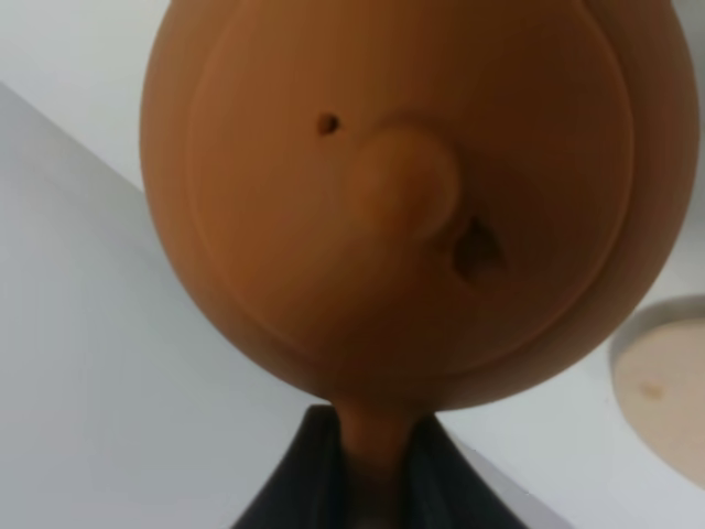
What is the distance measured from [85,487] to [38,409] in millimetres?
57

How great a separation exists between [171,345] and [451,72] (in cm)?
41.3

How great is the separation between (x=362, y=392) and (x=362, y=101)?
42mm

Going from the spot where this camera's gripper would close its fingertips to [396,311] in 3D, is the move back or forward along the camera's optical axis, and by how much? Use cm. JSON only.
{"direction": "back", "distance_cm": 3.1}

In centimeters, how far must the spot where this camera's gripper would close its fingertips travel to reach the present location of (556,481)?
27.8

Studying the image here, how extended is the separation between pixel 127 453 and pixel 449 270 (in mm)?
384

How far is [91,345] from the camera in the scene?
441mm

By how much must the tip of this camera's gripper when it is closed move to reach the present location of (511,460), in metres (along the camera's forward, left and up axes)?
(0.259, -0.084, -0.079)

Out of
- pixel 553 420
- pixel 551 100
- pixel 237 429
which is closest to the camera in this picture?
pixel 551 100

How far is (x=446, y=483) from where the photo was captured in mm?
92

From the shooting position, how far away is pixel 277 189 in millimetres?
90

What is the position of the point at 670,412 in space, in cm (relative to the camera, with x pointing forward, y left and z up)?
(26.1, -12.1, -5.6)

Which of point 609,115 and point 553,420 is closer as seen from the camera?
point 609,115

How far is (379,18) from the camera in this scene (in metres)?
0.082

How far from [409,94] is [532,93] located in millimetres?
16

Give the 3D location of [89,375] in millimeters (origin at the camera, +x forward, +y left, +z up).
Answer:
(433, 172, -69)

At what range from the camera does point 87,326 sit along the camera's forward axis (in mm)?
445

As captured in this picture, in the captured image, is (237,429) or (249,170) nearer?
(249,170)

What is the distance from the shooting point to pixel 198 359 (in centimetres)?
46.9

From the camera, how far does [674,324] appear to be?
226 mm

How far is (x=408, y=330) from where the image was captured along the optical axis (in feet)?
0.310

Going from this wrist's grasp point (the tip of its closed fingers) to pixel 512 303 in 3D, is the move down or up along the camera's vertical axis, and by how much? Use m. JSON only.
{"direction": "up", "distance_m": 0.025}

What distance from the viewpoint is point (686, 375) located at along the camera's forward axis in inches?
9.44

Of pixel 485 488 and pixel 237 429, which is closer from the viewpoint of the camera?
pixel 485 488

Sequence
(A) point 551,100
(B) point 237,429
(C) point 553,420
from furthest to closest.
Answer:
(B) point 237,429, (C) point 553,420, (A) point 551,100

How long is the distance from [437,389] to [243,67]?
0.053m

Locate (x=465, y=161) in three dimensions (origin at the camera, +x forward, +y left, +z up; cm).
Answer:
(8.6, -1.4, 1.4)
